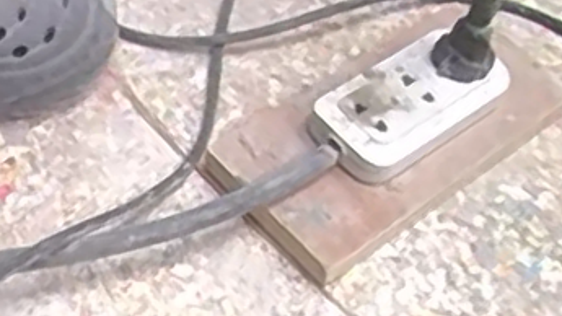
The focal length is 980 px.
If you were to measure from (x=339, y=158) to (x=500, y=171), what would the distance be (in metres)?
0.106

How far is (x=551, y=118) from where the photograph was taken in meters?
0.604

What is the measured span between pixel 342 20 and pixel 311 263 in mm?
203

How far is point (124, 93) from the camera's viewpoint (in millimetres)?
600

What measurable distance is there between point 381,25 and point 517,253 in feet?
0.610

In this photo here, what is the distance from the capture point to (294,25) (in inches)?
25.70

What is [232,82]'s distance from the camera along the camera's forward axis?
619 millimetres

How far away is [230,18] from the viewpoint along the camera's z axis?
2.128 feet

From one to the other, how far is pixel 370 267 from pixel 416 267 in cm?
2.5

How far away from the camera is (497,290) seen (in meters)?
0.547

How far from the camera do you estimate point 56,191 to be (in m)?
0.550

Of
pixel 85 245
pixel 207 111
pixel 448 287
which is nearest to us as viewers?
pixel 85 245

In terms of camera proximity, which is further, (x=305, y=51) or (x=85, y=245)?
(x=305, y=51)

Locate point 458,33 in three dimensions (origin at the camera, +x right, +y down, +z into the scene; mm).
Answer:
(103, -73, 577)

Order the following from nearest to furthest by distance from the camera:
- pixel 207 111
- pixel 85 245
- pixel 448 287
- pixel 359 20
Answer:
pixel 85 245 → pixel 448 287 → pixel 207 111 → pixel 359 20

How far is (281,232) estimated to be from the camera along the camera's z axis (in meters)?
0.531

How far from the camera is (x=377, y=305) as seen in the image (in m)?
0.529

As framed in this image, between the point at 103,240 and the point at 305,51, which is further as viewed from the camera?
the point at 305,51

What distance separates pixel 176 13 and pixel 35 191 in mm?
170

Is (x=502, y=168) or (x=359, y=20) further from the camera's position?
(x=359, y=20)

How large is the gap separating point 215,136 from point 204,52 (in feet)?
0.227

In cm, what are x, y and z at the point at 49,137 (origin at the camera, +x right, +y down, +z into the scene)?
(-13.7, -1.2, 57.1)

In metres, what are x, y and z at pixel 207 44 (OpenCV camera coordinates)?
(-0.048, -0.073, 0.631)
